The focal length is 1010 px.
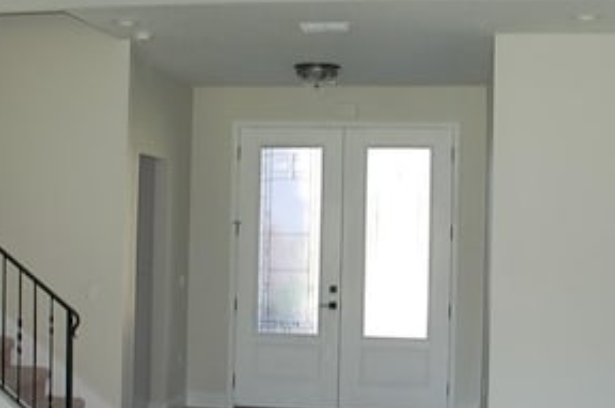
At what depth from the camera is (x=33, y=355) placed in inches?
278

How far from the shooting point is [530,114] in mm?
6531

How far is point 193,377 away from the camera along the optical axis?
891 centimetres

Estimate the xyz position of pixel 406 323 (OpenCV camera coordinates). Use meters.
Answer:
(0.84, 1.02, 8.74)

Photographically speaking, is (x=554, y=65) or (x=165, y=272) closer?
(x=554, y=65)

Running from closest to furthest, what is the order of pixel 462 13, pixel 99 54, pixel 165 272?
1. pixel 462 13
2. pixel 99 54
3. pixel 165 272

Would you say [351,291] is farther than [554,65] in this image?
Yes

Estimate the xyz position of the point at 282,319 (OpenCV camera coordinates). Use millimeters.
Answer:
(-220, 1009, 8886)

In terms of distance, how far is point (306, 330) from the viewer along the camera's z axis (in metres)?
8.85

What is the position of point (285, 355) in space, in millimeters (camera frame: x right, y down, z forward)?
(-200, 1320, 8847)

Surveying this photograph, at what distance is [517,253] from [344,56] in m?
1.93

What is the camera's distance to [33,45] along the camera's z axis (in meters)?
7.15

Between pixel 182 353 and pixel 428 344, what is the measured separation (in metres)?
2.11

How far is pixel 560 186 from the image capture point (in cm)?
652

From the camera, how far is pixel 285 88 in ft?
29.1

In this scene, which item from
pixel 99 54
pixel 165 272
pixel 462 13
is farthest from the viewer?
pixel 165 272

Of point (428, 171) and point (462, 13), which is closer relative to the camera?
point (462, 13)

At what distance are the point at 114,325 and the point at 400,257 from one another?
109 inches

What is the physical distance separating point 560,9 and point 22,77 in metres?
3.75

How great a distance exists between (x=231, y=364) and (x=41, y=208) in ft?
8.25

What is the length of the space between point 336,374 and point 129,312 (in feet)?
7.72

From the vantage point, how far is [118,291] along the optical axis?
7.02 metres

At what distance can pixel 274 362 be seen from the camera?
886 centimetres
